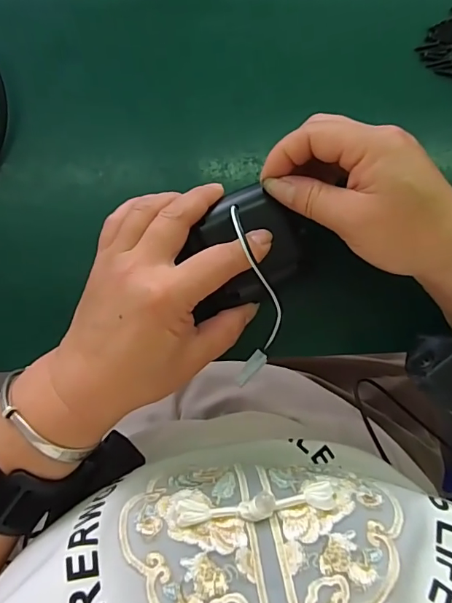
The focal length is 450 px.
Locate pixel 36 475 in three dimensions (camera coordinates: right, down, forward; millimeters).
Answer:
(-97, 87, 239)

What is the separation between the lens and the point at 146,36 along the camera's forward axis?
0.941ft

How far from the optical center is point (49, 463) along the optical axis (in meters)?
0.240

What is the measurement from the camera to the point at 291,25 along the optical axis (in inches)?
11.90

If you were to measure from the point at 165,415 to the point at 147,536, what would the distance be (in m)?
0.181

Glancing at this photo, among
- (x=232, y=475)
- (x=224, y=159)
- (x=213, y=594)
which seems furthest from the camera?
(x=224, y=159)

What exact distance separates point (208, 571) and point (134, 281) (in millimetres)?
132

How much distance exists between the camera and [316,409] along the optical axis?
16.60 inches

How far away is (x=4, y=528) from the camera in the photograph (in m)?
0.243

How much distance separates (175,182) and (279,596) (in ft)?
0.726

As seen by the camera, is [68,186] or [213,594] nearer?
[213,594]

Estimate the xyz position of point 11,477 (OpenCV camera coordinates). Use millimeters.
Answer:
(-108, 86, 235)

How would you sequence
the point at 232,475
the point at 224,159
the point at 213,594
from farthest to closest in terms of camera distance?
the point at 224,159, the point at 232,475, the point at 213,594

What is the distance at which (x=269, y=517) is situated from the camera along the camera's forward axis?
0.238m

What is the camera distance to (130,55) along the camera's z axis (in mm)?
286

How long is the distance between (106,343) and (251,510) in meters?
0.107

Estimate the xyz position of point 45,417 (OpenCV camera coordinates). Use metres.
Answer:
(-0.092, 0.057, 0.233)

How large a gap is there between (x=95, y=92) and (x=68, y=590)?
271 mm

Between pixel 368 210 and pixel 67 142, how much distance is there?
0.193m

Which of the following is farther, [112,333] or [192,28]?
[192,28]

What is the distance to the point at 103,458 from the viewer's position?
11.06 inches

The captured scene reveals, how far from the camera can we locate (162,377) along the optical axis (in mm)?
236

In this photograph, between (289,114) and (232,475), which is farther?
(289,114)
